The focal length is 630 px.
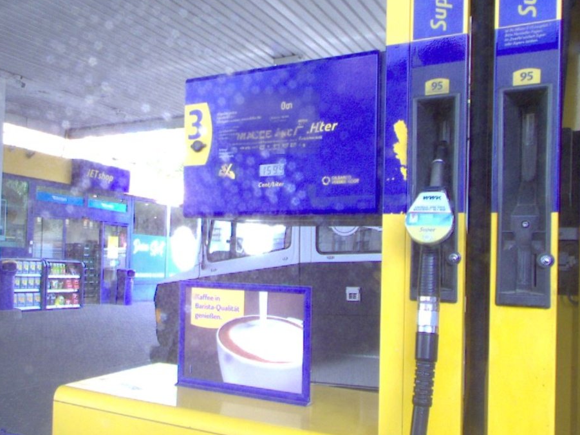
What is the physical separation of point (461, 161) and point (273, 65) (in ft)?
1.45

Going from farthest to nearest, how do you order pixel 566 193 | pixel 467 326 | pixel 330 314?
pixel 330 314, pixel 467 326, pixel 566 193

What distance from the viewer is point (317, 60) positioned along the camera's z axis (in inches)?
52.9

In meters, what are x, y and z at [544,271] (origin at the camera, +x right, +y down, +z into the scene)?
(0.46, 0.10, 1.27)

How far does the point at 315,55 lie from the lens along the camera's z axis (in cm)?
137

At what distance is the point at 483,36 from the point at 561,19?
0.13 m

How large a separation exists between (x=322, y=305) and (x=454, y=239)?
14.6ft

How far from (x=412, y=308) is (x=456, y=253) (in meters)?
4.19

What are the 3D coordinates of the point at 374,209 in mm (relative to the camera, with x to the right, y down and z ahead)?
(185, -16, 1469)

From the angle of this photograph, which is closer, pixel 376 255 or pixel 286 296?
pixel 376 255

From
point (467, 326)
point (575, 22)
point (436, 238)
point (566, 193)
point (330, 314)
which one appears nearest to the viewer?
point (436, 238)

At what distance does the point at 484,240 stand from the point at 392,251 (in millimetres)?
238

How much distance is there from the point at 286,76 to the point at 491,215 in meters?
0.56

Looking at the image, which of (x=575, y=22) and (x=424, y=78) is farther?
(x=575, y=22)

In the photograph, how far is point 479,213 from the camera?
46.6 inches

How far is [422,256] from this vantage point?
56.7 inches

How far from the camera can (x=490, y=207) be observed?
4.75 ft

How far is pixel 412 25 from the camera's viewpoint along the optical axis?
4.06 ft

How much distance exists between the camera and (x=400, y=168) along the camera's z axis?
49.4 inches

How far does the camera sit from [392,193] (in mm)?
1246

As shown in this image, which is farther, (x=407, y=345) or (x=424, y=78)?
(x=407, y=345)

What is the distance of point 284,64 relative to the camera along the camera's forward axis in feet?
4.54

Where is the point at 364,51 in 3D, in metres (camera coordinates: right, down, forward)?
(0.15, -0.31, 1.31)
